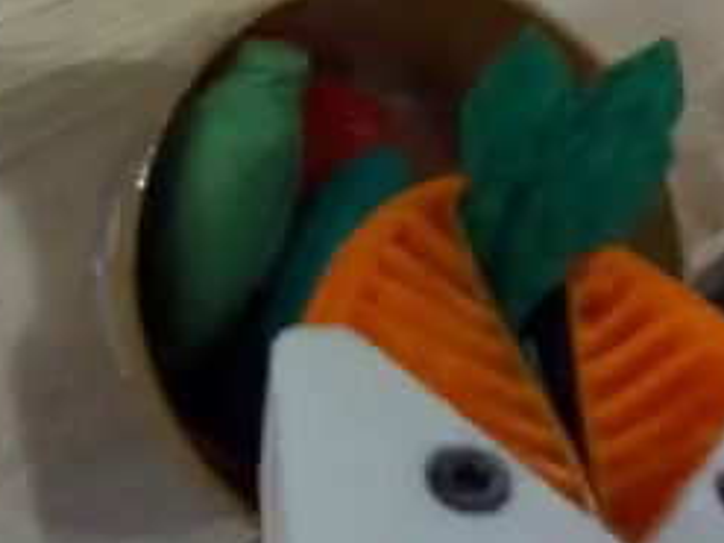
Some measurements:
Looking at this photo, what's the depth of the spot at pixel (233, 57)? roughly 25.0 centimetres
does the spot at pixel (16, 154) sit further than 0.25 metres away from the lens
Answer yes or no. yes
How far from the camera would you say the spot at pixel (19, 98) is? roughly 31.7 centimetres
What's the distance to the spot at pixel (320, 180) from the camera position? roughly 27.2 centimetres
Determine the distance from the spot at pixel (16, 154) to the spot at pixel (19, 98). roughly 1.8 centimetres
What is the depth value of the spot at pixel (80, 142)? roughly 32.3 centimetres
